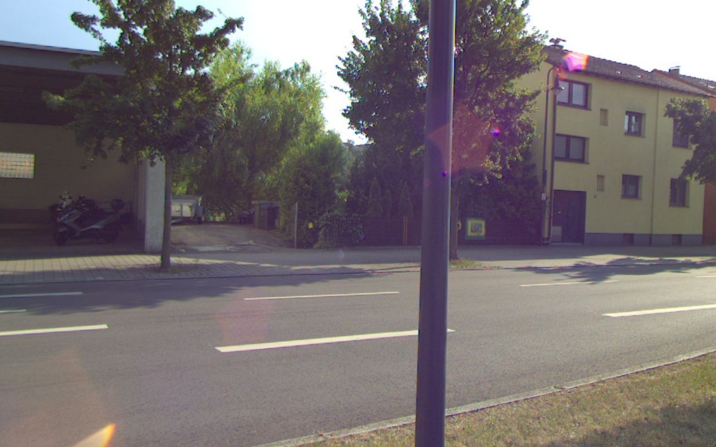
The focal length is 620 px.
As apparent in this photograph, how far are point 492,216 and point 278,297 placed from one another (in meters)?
15.8

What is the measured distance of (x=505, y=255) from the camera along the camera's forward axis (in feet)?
63.7

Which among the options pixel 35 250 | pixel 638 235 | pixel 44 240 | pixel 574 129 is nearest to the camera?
pixel 35 250

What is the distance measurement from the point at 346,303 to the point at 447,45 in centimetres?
721

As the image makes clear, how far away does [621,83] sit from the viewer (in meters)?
27.0

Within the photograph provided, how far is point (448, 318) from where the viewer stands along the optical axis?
27.9 feet

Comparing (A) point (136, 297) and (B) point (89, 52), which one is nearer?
(A) point (136, 297)

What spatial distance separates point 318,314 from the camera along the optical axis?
858 cm

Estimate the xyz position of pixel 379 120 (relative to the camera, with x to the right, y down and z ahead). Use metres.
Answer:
(0.60, -2.66, 16.64)

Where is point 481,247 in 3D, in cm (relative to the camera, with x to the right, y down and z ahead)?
(431, 79, 2169)

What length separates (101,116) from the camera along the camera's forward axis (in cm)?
1360

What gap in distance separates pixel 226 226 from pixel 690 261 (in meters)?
15.8

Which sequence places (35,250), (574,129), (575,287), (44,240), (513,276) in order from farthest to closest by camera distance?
(574,129) → (44,240) → (35,250) → (513,276) → (575,287)

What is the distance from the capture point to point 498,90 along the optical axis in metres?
18.0

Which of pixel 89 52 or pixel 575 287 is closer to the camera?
pixel 575 287

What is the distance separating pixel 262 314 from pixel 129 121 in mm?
7343

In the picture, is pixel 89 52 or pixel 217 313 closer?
pixel 217 313

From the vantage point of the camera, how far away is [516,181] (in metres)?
24.6

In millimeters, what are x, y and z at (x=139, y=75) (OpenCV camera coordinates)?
(-4837, -3179, 14042)

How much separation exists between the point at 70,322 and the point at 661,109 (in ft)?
76.9

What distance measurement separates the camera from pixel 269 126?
27608 millimetres

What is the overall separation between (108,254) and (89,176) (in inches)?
807

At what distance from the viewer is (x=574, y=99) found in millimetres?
26636
